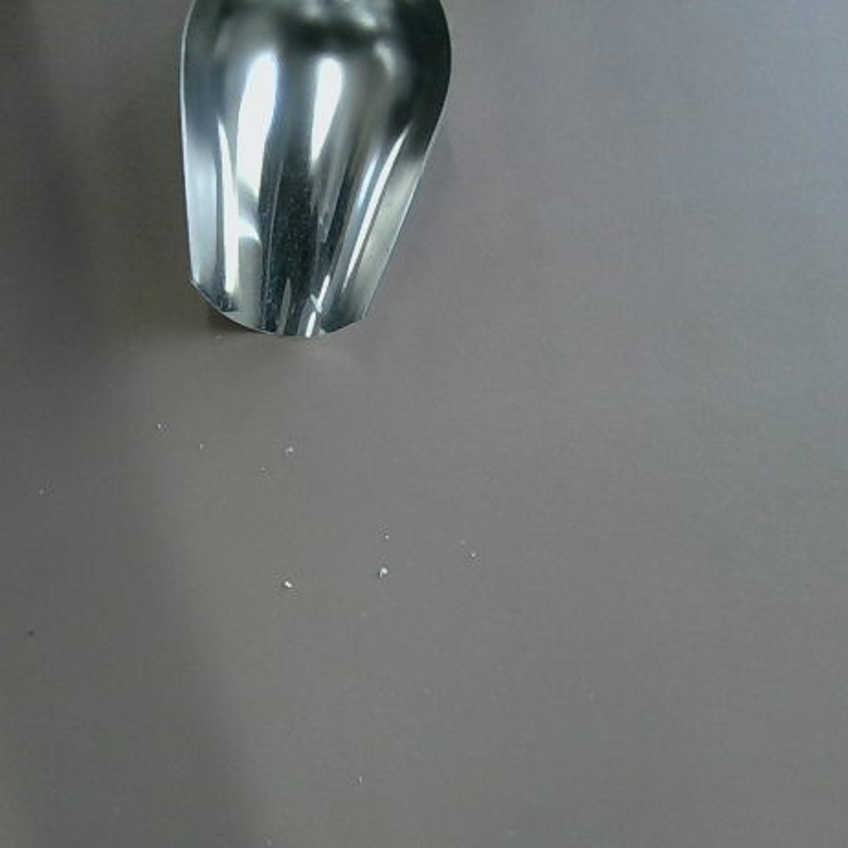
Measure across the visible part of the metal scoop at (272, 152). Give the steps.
True span ~ 9.0 cm
Endpoints: (184, 152), (426, 152)
Span in pixels = 426 - 184 = 242 px
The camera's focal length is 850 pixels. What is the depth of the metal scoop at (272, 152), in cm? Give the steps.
Depth = focal length * true span / span in pixels = 850 * 9.0 / 242 = 31.6 cm
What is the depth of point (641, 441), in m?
0.351
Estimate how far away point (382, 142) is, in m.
0.319
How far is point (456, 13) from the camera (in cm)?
34.2
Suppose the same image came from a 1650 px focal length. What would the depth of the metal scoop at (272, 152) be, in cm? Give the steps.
Depth = focal length * true span / span in pixels = 1650 * 9.0 / 242 = 61.4 cm
